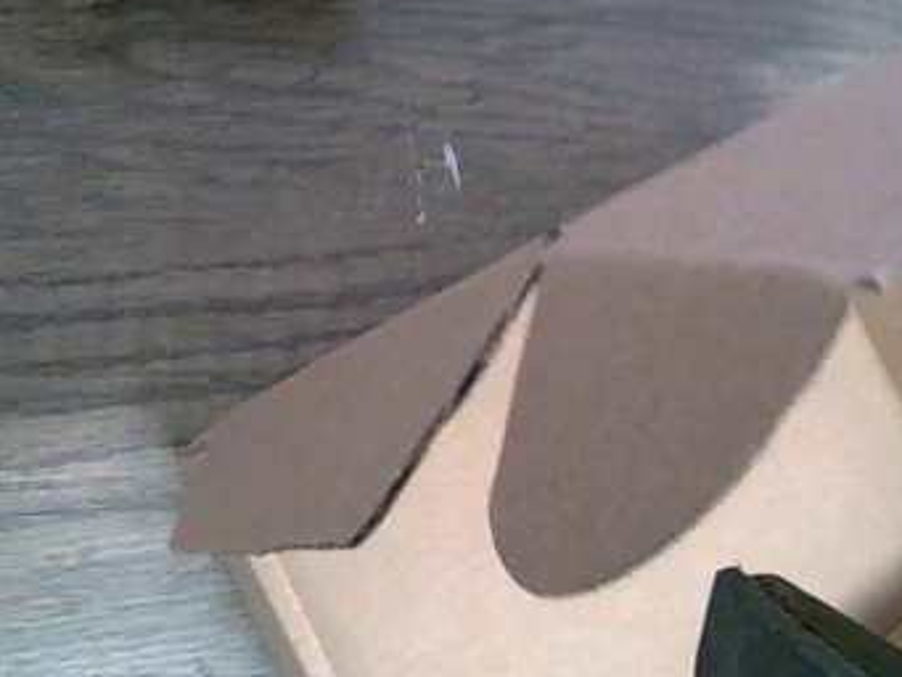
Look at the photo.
How far apart are the fingertips and the cardboard ridge at (697, 294)? Roughly is fine. -> 50 mm
For the corrugated brown paper box at (607, 400), give the up-or-down offset from the gripper's boresight in the wrist image. Roughly is fine. -> Up: 32 mm
Which side would I find the corrugated brown paper box at (607, 400) on relative to my fingers, left or right? -> Right
